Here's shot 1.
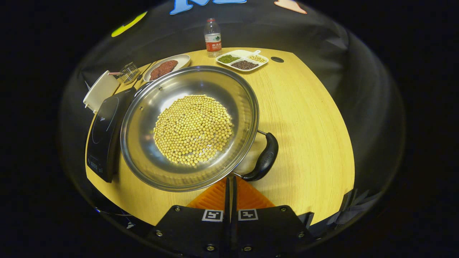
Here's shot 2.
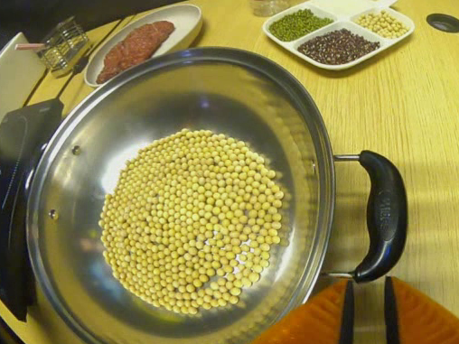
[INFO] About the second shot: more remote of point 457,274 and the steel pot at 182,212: the steel pot at 182,212
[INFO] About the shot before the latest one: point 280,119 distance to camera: 22.9 centimeters
